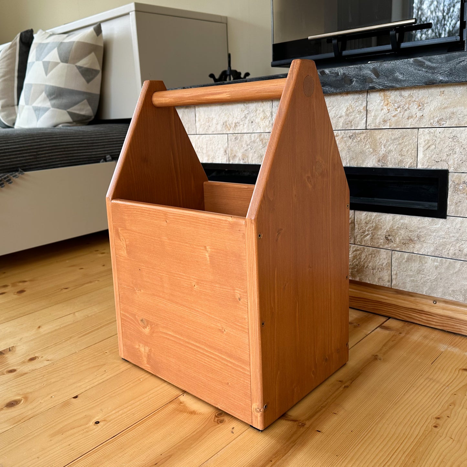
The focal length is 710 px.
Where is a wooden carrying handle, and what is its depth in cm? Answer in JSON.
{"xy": [220, 94], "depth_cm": 121.9}
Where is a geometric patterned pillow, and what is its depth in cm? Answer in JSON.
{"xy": [62, 79], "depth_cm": 234.3}
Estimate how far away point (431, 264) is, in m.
1.475
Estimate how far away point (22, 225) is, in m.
2.045
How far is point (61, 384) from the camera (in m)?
1.334
